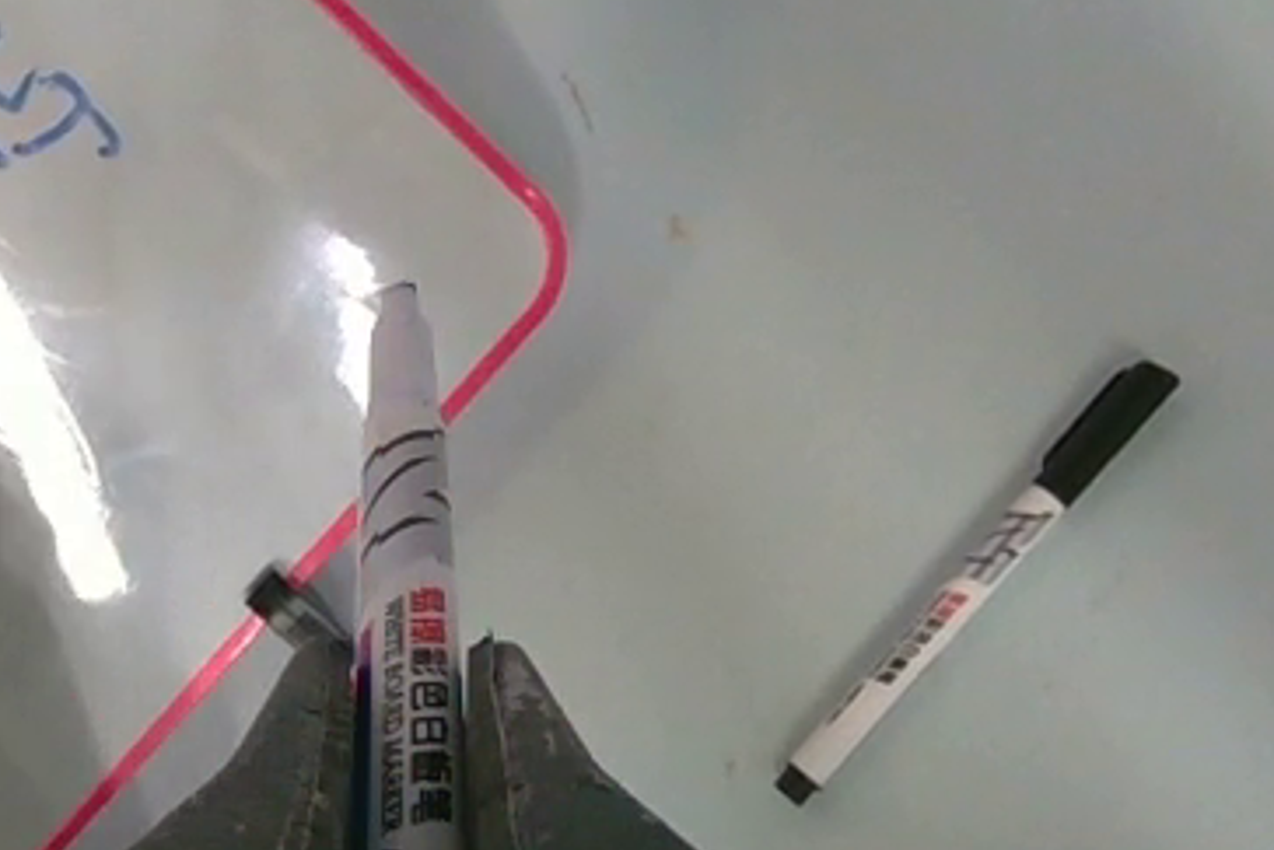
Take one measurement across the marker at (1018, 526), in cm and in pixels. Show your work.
Physical size ≈ 14.2 cm
Edges: (785, 795), (1159, 365)
Apparent size = √((1159 − 785)² + (795 − 365)²) = 570 px
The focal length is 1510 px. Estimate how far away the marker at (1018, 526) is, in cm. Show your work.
Depth = focal length × physical size / apparent size = 1510 × 14.2 / 570 = 37.6 cm
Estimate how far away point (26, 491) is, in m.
0.416
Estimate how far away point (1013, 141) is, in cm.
41.5
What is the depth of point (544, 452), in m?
0.444
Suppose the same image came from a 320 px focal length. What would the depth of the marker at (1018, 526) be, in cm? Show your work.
Depth = focal length × physical size / apparent size = 320 × 14.2 / 570 = 8.0 cm
